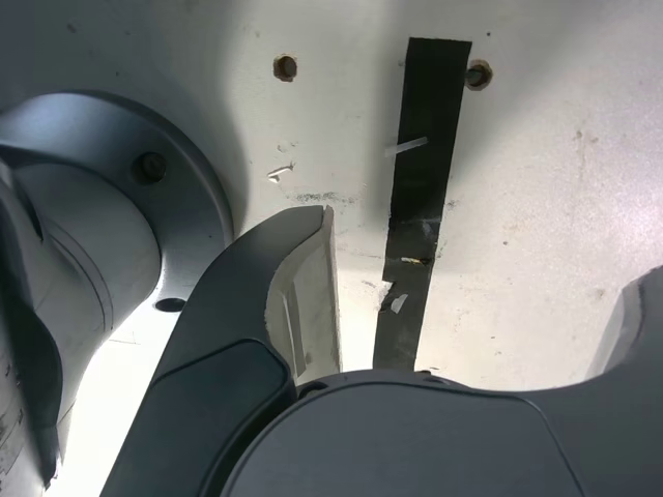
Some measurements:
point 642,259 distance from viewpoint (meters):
0.156
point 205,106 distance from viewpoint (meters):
0.152
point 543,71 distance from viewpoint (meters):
0.131
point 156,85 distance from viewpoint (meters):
0.150
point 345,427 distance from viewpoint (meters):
0.056
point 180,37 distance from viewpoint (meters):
0.141
